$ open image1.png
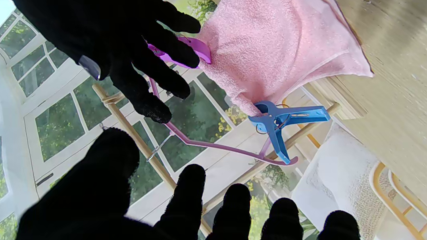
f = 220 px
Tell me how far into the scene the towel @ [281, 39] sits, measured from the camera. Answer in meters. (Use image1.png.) Depth: 0.384 meters.
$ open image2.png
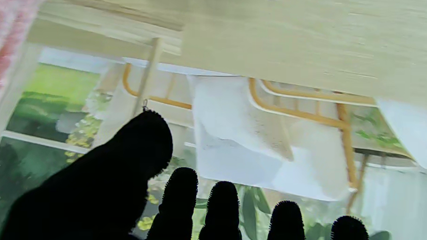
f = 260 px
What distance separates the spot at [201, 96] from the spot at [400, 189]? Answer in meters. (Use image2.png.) It's about 0.399 meters.
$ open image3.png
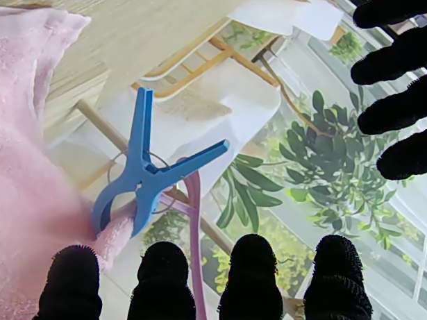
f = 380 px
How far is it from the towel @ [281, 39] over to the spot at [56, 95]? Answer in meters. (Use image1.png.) It comes to 0.796 meters.
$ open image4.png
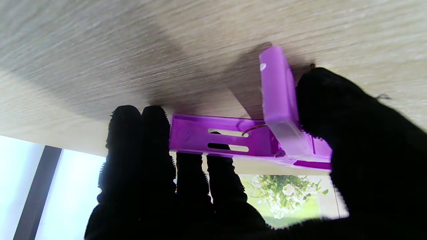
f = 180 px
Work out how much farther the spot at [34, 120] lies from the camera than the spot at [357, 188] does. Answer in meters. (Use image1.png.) 0.221 meters, approximately.
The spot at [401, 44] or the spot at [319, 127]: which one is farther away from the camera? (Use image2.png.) My answer is the spot at [319, 127].
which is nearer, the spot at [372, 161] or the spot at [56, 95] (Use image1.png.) The nearer one is the spot at [372, 161].
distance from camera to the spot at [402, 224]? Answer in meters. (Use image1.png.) The spot at [402, 224] sits about 0.486 meters away.
